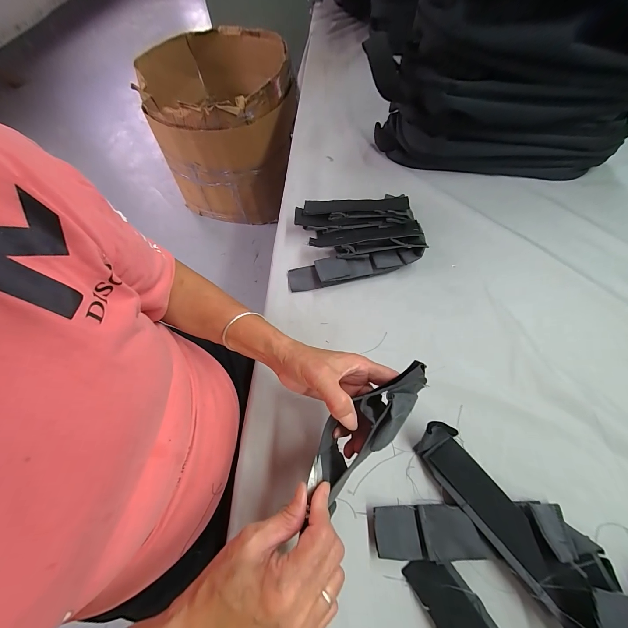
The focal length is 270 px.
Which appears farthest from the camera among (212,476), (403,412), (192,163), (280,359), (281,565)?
(192,163)

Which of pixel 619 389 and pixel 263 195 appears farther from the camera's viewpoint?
pixel 263 195

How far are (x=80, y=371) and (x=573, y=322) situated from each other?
591mm

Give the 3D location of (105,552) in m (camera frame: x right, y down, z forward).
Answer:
(-0.160, 0.184, 0.207)

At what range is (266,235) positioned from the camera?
156.8 cm

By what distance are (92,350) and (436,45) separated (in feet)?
2.016

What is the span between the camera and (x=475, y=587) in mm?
262

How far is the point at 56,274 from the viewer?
0.166m

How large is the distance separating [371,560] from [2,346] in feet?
1.192

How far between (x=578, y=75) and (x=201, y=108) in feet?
3.938

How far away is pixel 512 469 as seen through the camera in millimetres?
320

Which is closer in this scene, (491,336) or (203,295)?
(203,295)

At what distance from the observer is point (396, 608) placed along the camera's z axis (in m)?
0.266

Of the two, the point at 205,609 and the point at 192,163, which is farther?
the point at 192,163

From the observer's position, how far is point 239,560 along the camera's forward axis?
0.194 meters

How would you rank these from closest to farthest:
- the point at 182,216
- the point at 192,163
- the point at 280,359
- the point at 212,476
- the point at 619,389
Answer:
the point at 280,359, the point at 212,476, the point at 619,389, the point at 192,163, the point at 182,216

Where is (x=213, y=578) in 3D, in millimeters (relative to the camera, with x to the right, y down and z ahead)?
(-73, 191, 194)

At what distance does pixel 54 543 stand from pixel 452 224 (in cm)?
63.3

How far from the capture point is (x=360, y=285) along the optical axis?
0.454 metres

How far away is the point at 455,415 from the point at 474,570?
5.97 inches

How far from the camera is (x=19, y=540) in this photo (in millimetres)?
151

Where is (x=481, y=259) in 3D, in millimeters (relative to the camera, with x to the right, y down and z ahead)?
(292, -96, 470)

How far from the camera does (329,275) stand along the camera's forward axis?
44.3 cm
